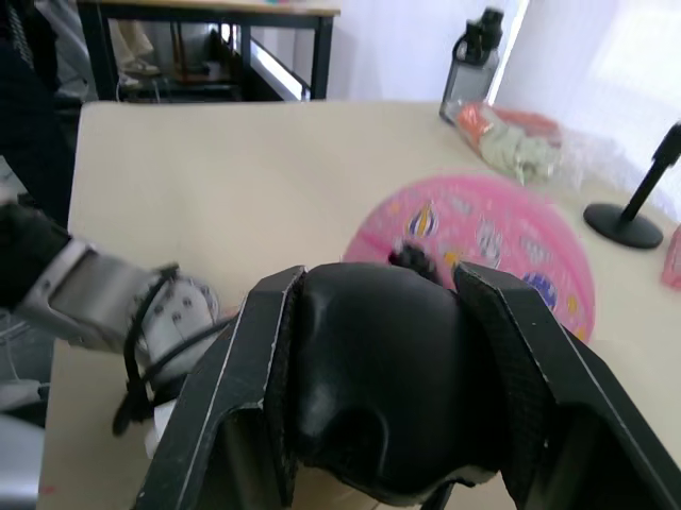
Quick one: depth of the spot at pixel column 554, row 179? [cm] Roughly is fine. 62 cm.
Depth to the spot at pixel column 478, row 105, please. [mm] 757 mm.
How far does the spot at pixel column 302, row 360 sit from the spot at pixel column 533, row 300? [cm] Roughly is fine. 4 cm.
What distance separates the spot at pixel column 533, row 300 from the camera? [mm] 72 mm.
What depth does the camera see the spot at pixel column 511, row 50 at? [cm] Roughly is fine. 94 cm.
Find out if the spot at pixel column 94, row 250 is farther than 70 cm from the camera No.
